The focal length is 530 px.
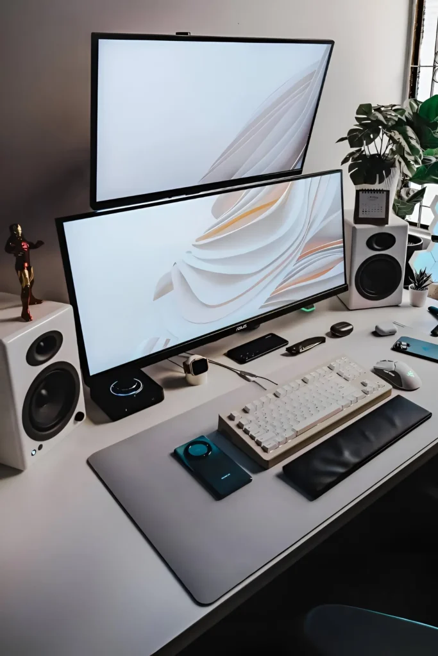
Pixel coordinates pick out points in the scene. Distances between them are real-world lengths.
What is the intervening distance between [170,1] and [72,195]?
535 mm

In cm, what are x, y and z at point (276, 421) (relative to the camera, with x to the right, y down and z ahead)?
(11, 18, 103)

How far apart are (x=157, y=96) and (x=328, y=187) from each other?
539 mm

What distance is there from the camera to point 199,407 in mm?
1143

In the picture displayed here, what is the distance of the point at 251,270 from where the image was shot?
51.6 inches

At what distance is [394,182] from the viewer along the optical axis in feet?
5.27

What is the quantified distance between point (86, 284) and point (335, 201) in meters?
0.76

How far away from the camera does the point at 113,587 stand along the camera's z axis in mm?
750

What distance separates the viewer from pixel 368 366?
50.3 inches

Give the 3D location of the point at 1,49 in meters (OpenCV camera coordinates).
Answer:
(-0.44, -0.57, 1.08)

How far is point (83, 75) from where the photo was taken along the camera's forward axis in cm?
120

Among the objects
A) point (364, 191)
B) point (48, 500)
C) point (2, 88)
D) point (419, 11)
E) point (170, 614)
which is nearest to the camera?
point (170, 614)

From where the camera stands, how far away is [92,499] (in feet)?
2.99

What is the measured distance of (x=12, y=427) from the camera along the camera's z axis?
934 mm

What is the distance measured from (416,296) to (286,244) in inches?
18.6

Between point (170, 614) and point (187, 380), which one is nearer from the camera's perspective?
point (170, 614)

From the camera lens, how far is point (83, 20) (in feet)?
3.85

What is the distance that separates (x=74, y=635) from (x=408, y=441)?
0.67 meters

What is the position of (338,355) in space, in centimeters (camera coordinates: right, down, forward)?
(28, 7, 127)

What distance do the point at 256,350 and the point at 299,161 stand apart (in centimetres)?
57

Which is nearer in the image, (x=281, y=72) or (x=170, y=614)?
(x=170, y=614)

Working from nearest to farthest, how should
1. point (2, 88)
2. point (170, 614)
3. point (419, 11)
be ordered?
point (170, 614)
point (2, 88)
point (419, 11)

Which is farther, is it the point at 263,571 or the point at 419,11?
the point at 419,11
